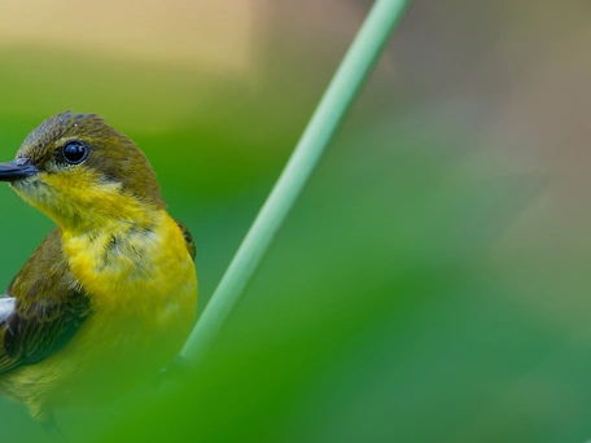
The camera sees the bird at pixel <82, 279> at a depth of 31.1 cm.
